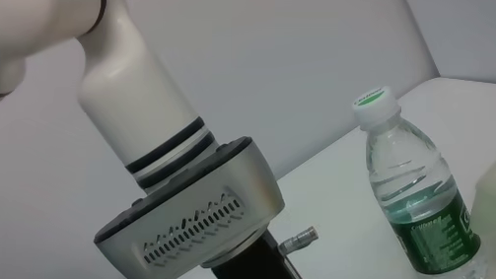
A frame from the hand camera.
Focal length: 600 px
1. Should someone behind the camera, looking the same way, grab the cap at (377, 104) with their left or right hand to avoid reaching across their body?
Right.
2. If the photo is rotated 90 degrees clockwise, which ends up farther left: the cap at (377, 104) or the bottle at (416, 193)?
The bottle.
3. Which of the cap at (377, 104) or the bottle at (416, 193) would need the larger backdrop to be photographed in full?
The bottle.
